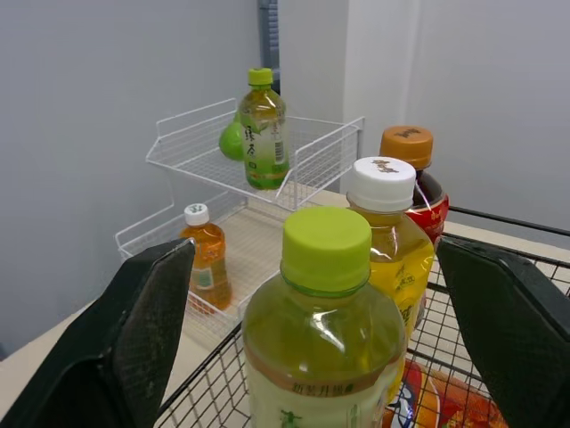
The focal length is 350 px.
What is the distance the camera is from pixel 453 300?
92mm

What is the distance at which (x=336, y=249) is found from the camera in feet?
0.346

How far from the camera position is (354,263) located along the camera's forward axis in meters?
0.110

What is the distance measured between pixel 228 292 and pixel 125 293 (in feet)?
1.343

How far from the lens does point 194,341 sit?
0.407 m

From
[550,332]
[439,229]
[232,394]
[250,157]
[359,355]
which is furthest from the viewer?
[250,157]

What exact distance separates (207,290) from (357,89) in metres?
0.726

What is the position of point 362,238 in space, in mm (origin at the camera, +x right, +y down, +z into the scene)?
(24, 8, 110)

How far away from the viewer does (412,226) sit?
6.71 inches

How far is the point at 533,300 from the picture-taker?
64 millimetres

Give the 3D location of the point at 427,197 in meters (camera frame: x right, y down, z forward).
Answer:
(0.084, -0.010, 0.205)

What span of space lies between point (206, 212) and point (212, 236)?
33 mm

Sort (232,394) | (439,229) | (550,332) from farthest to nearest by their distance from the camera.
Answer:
(232,394)
(439,229)
(550,332)

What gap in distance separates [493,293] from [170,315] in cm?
7.1

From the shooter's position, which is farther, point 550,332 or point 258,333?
point 258,333

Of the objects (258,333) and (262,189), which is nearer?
(258,333)

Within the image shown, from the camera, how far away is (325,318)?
0.116m

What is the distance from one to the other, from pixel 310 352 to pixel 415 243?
0.082m

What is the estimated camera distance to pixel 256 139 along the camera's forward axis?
17.75 inches

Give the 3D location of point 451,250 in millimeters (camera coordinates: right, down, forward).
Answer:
(43, 9, 91)

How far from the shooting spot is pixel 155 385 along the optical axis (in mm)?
70

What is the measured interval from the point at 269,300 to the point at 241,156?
1.475 feet
